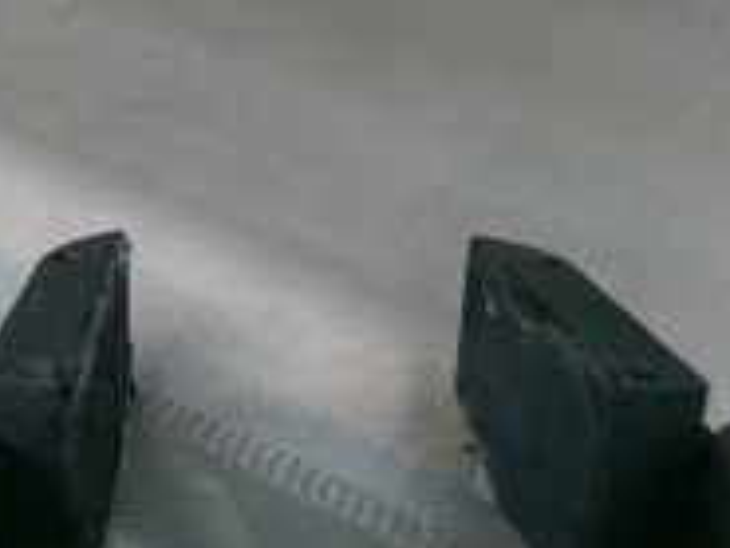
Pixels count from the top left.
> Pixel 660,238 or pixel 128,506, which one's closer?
Pixel 128,506 is closest.
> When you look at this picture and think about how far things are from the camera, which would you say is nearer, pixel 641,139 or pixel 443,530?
Pixel 443,530 is closer.
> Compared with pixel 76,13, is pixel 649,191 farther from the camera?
no
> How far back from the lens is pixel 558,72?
Close to 0.140 m.
